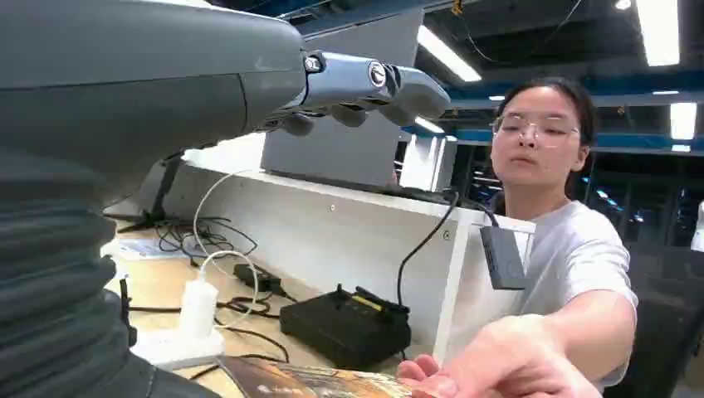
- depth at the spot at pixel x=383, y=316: 63.2cm
